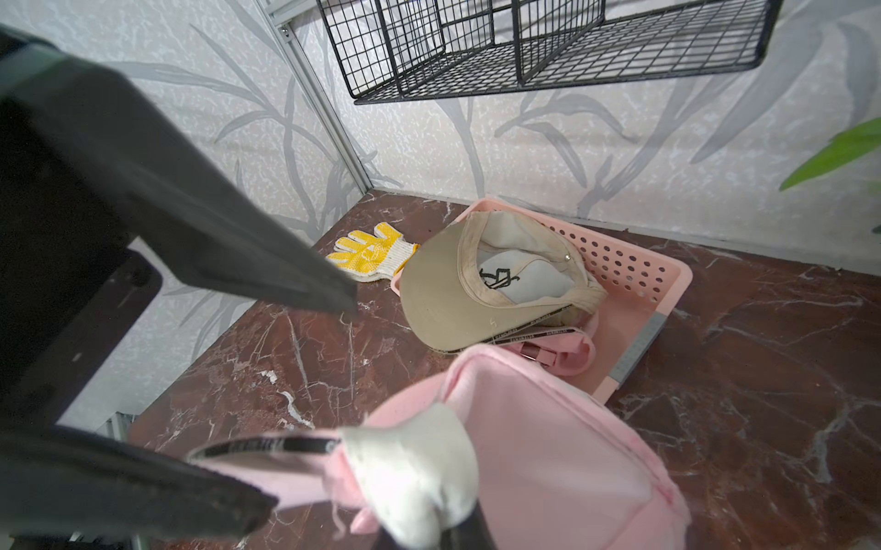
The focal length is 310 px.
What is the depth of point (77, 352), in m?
0.091
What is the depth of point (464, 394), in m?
0.083
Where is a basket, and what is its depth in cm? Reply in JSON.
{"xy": [647, 279], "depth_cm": 35.5}
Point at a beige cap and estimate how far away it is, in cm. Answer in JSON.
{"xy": [457, 312], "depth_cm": 35.1}
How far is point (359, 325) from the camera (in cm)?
53.8
